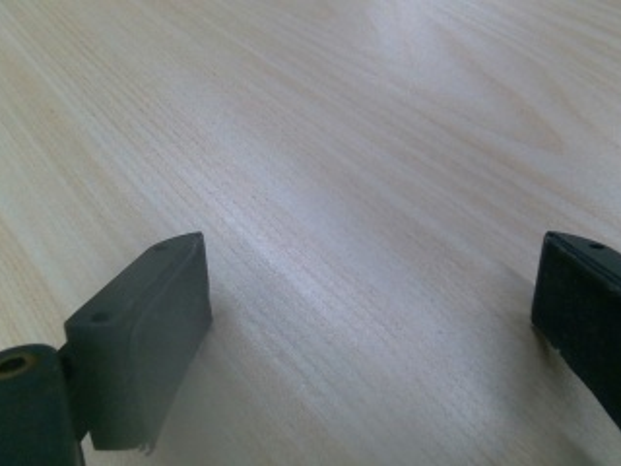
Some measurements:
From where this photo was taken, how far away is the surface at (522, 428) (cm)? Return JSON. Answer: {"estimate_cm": 8.8}
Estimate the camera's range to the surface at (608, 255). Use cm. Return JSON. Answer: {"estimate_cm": 7.3}
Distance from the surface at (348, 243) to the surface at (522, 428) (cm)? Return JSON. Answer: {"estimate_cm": 5.8}
